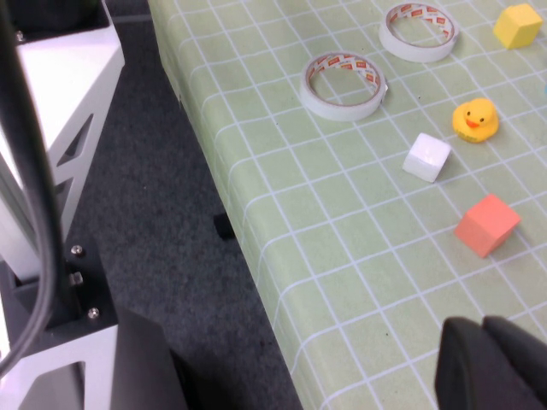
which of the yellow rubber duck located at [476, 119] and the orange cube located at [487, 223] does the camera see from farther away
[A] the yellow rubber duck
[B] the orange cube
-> [A]
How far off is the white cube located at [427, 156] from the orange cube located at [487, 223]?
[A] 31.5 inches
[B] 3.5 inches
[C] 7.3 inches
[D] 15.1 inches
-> [B]
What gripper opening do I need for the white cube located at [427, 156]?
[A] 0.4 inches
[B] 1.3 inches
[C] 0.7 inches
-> [B]
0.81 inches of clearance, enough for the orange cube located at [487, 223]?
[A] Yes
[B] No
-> [B]
